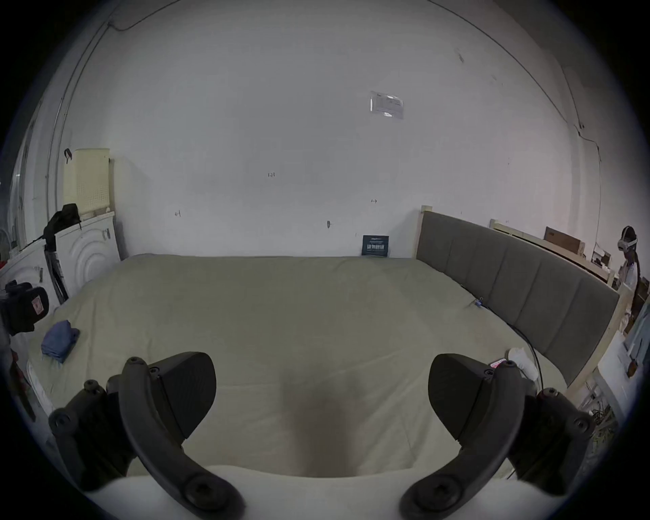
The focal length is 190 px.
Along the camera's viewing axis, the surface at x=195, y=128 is 80 centimeters out.
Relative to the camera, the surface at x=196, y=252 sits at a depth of 107 centimeters.
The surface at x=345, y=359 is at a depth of 42 centimeters.
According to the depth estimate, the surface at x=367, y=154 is 100 centimeters from the camera.
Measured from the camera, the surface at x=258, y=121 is 85 centimeters away.
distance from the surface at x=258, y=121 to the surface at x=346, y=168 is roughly 58 centimeters
